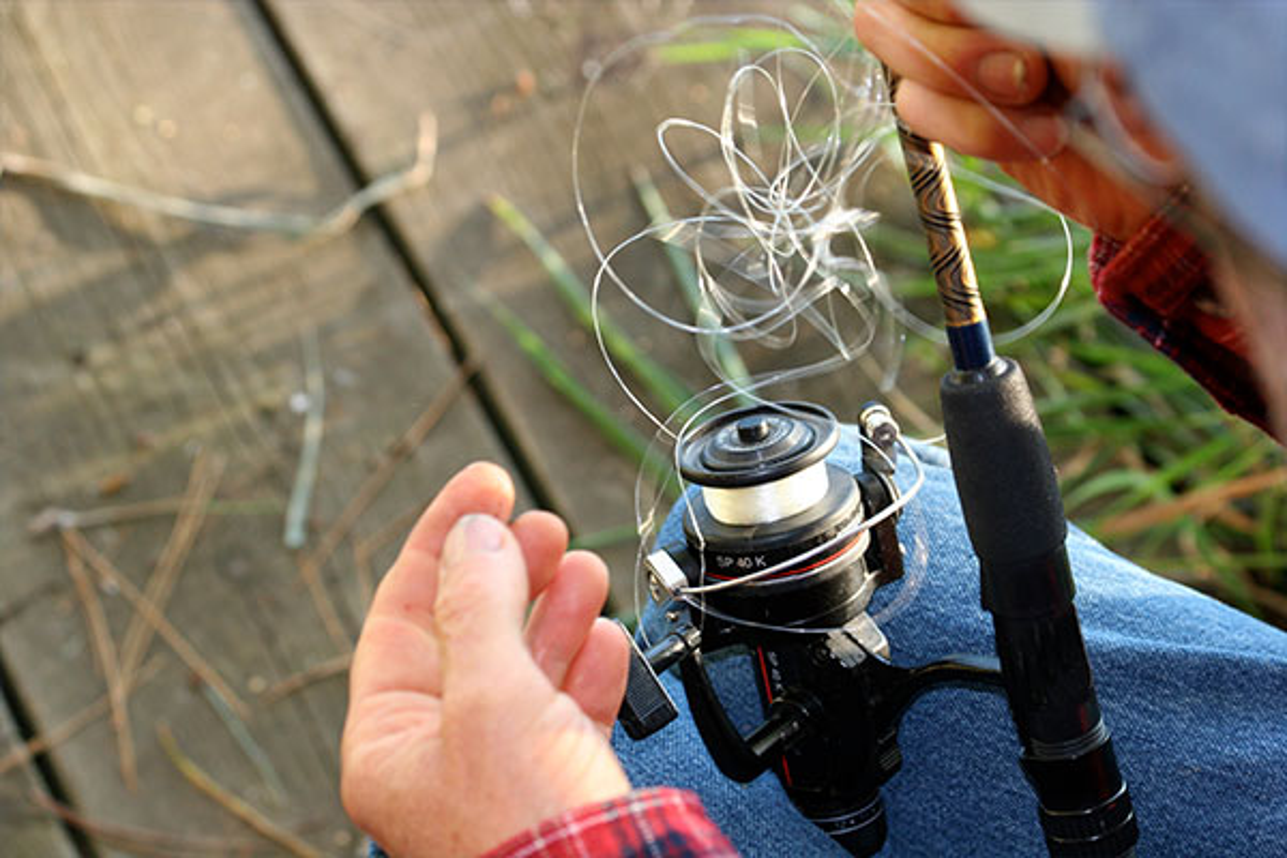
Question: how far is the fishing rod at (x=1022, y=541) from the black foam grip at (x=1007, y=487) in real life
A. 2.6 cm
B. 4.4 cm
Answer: A

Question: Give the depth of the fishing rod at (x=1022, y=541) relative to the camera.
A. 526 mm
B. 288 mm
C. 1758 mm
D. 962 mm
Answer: D

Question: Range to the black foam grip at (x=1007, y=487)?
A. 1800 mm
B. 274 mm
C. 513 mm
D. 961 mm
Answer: D

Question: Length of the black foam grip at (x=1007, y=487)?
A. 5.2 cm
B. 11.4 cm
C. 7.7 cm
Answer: B

